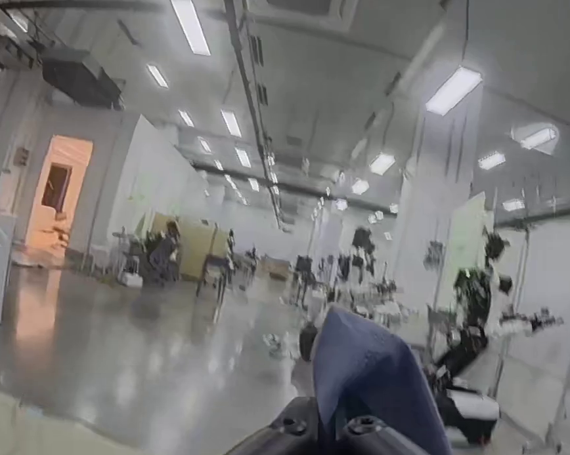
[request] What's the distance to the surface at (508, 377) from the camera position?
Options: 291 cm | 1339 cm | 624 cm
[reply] 291 cm
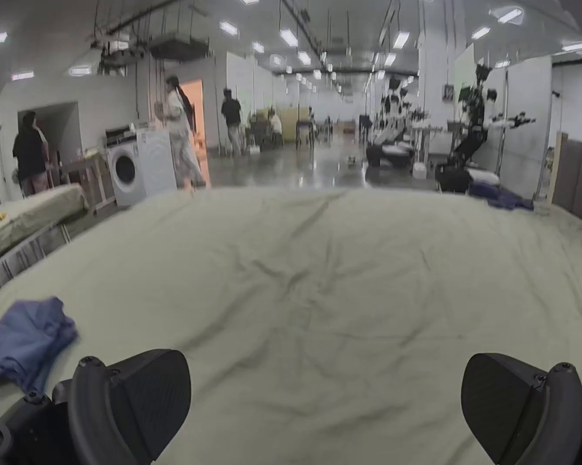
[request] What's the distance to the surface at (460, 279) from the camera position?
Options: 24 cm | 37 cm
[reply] 37 cm
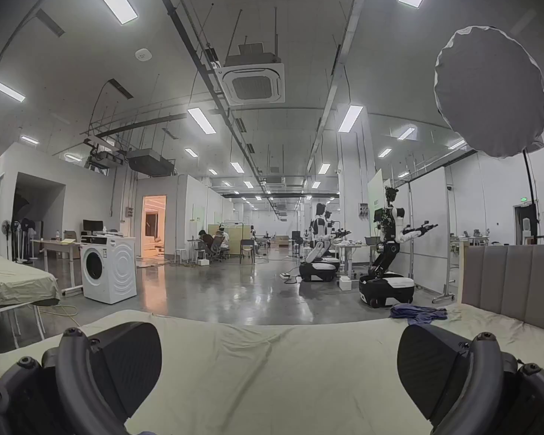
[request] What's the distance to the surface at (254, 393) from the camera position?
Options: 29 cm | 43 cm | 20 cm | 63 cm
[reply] 43 cm
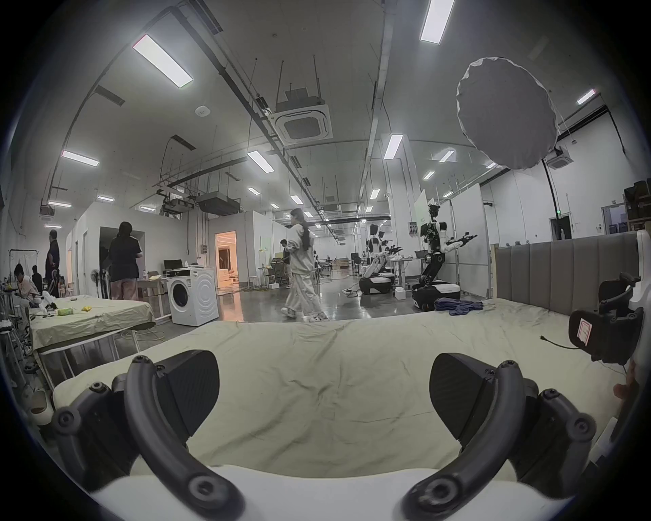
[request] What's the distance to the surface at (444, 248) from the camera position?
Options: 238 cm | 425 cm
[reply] 238 cm
